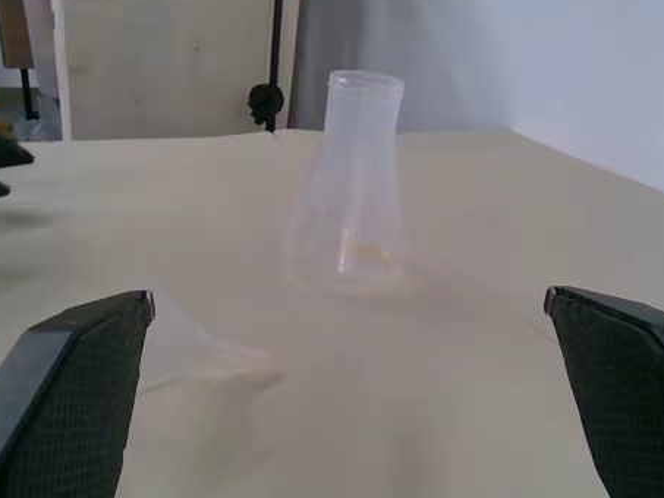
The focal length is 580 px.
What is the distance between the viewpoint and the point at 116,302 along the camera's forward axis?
0.297ft

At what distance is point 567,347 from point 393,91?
0.26 m

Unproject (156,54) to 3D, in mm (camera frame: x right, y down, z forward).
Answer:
(-265, -292, 878)

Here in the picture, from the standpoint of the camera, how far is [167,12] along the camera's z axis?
867mm

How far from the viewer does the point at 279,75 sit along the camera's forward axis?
92.4cm

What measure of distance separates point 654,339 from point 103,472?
0.242 ft

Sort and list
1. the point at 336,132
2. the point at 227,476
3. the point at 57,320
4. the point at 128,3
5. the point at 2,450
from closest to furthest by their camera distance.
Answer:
1. the point at 2,450
2. the point at 57,320
3. the point at 227,476
4. the point at 336,132
5. the point at 128,3

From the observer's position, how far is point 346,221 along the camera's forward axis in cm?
37.2

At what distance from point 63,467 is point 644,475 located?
0.235 ft

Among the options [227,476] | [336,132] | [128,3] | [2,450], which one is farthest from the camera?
[128,3]

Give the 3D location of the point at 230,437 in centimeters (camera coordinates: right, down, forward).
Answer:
(-4.4, 8.2, 24.7)

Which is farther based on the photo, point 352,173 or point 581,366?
point 352,173

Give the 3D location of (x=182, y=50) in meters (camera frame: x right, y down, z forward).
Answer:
(-0.228, -0.303, 0.890)

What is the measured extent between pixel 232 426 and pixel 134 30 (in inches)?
30.22

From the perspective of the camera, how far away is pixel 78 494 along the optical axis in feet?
0.22

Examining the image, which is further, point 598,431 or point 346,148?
point 346,148

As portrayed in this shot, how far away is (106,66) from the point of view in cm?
85.7

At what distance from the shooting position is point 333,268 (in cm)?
39.3

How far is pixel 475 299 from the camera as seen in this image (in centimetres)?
38.8

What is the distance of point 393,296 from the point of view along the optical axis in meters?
0.38

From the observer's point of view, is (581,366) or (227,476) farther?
(227,476)

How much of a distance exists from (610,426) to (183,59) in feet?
2.99
